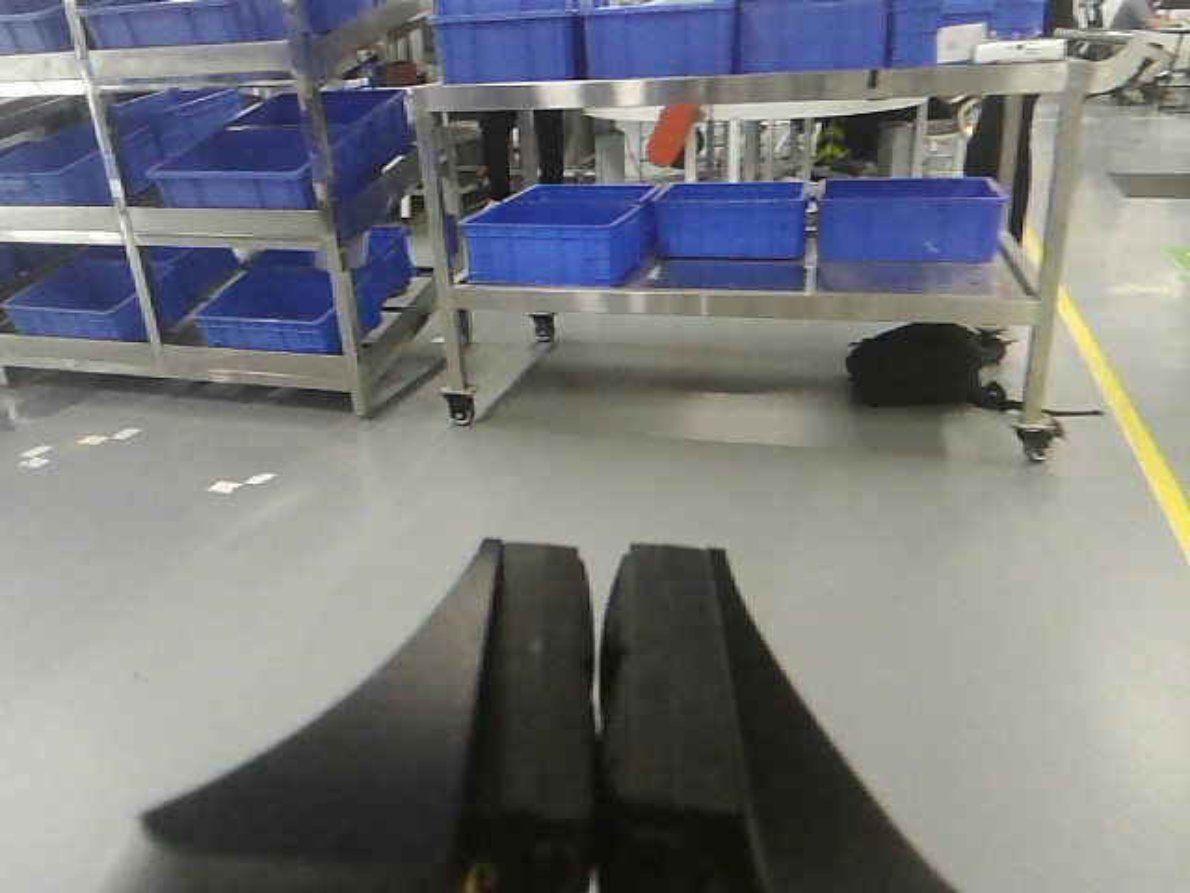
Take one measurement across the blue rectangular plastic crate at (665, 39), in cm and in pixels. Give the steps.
Physical size ≈ 33.0 cm
Endpoints: (585, 43), (734, 36)
Size in pixels = √((734 − 585)² + (43 − 36)²) = 149 px
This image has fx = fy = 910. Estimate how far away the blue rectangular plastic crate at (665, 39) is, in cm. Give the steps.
Depth = focal length × physical size ÷ size in pixels = 910 × 33.0 ÷ 149 = 201.5 cm
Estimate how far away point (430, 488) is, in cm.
209.3
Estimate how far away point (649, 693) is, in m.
0.086
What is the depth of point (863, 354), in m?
2.411
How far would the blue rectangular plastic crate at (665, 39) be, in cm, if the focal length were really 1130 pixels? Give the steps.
Depth = focal length × physical size ÷ size in pixels = 1130 × 33.0 ÷ 149 = 250.3 cm
